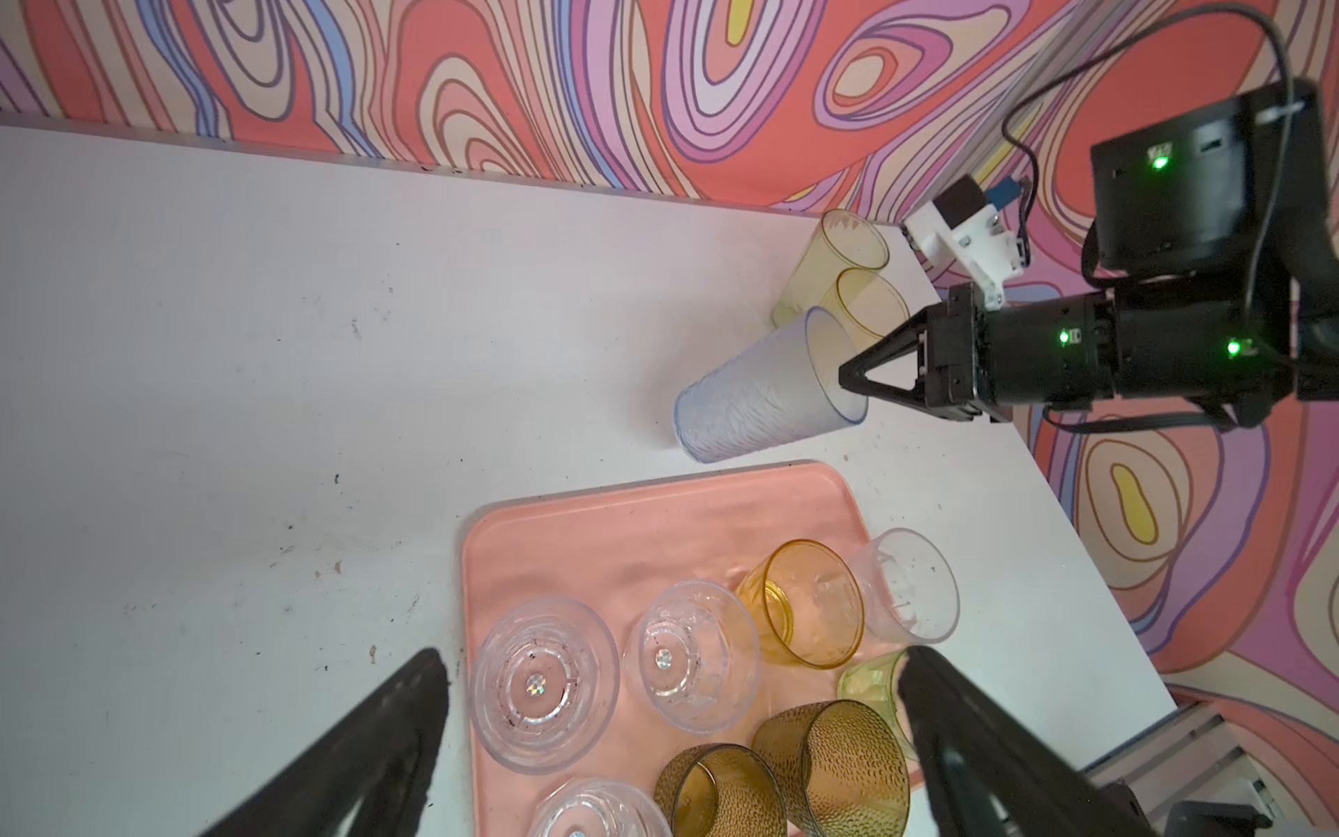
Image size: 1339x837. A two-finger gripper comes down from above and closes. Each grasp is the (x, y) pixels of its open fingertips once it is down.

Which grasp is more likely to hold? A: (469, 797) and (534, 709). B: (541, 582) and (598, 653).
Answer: A

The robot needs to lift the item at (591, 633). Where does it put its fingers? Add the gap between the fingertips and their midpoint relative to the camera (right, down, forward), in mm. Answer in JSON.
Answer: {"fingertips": [[465, 751], [620, 706]], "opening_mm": 90, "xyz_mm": [-74, 177, 280]}

